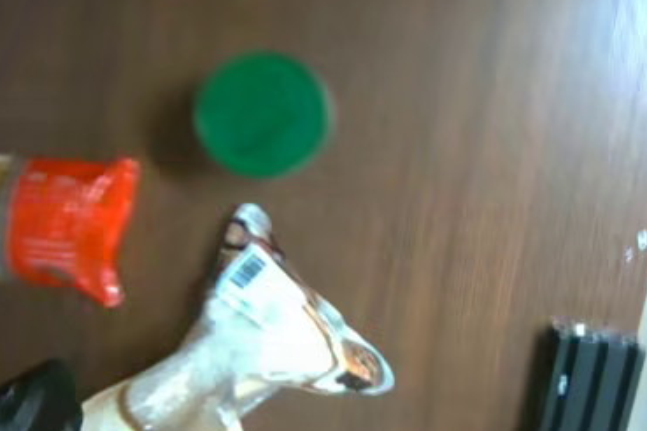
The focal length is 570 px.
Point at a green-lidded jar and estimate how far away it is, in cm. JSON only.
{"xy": [262, 104], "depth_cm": 29.5}
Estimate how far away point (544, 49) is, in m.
0.372
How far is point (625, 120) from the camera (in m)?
0.378
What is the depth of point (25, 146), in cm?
38.0
